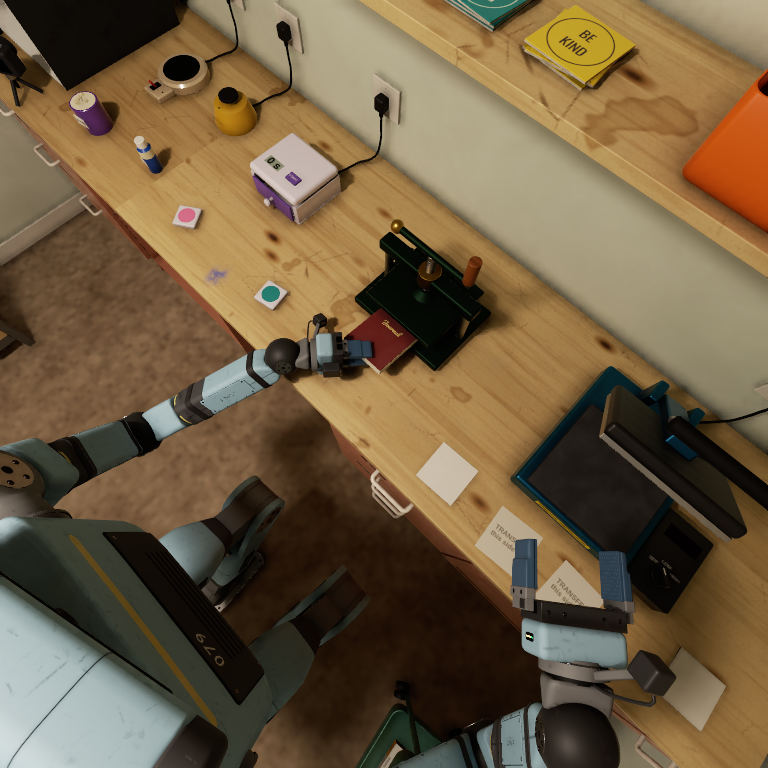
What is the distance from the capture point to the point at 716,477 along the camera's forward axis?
2.310 feet

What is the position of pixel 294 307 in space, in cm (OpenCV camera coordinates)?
(-21.3, -18.2, 104.1)

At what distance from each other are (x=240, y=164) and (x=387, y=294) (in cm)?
59.5

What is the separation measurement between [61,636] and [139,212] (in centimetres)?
107.0

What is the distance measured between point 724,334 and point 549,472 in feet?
1.361

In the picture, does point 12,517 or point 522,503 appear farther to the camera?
point 522,503

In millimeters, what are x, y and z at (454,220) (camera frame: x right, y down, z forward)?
(182, -423, 1129)

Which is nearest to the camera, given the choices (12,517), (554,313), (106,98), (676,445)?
(12,517)

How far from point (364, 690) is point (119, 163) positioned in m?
1.777

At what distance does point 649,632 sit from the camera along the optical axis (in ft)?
2.734

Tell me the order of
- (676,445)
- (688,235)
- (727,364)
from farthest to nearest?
(727,364) > (688,235) > (676,445)

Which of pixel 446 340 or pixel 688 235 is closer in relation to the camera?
pixel 688 235

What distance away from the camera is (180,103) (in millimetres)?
1242

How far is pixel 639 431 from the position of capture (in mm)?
669

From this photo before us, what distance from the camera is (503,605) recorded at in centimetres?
123.2

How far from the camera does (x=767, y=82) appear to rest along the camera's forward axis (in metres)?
0.499

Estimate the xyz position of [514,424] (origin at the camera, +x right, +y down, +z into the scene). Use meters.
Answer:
(0.287, 0.089, 0.959)

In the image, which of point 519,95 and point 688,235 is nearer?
point 519,95

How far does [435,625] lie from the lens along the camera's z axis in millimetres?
1544

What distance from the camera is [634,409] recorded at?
2.447 ft

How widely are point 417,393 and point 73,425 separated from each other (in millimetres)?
1535

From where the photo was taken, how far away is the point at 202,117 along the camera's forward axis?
1.227 metres

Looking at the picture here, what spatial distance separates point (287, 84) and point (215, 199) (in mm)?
444
